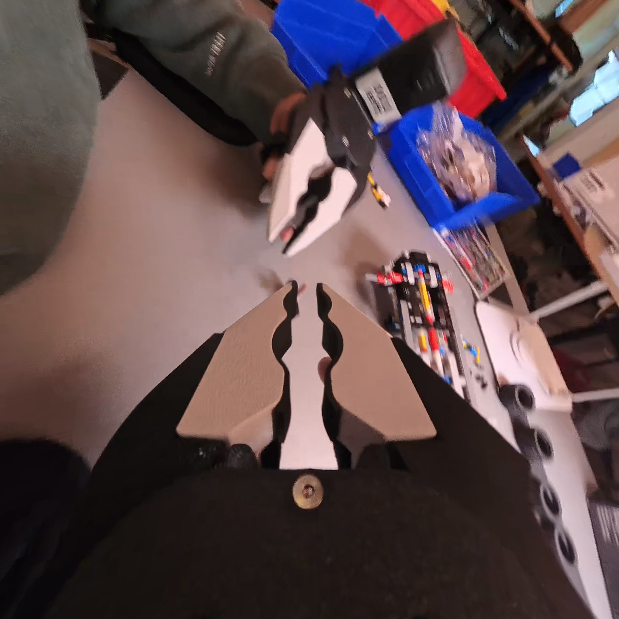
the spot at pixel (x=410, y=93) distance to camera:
19.9 centimetres.
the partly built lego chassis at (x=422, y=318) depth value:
28.2 centimetres.
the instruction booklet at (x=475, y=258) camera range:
52.6 centimetres.
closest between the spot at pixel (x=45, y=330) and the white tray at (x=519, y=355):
The spot at pixel (x=45, y=330).
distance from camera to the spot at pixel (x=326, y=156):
21.5 centimetres.
